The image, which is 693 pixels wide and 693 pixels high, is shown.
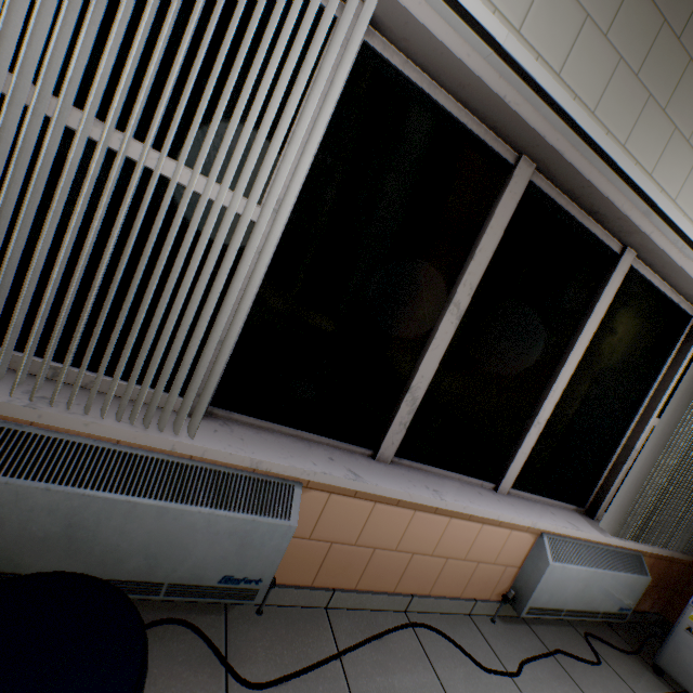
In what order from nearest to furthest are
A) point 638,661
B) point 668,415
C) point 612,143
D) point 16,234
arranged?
point 16,234 < point 612,143 < point 668,415 < point 638,661

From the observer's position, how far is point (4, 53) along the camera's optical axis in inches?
33.4

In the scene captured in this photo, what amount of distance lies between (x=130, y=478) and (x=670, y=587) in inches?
170

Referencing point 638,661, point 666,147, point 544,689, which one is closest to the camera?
point 666,147

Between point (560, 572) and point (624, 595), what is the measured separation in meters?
0.85

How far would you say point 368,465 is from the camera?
1.69m

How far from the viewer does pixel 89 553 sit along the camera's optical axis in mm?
1142

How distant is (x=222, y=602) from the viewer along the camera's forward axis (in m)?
1.36

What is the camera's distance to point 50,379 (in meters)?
1.20

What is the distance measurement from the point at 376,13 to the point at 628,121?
1.25m

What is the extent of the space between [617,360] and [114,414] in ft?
9.16

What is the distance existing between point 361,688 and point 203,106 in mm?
2159

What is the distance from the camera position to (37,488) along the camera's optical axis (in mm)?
1041

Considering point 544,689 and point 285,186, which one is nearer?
point 285,186

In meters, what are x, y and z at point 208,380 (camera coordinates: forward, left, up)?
(1.17, 0.47, -0.12)

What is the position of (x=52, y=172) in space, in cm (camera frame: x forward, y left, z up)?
(107, 91, 54)

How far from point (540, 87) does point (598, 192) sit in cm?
63

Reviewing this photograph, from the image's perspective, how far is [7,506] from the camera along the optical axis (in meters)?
1.03

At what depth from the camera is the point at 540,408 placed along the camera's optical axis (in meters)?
2.09

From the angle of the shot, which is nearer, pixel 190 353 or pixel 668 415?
pixel 190 353

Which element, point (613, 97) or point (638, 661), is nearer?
point (613, 97)

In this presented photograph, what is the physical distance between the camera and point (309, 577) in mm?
1658

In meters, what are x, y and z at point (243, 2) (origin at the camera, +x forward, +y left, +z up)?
(0.91, 0.27, 0.90)
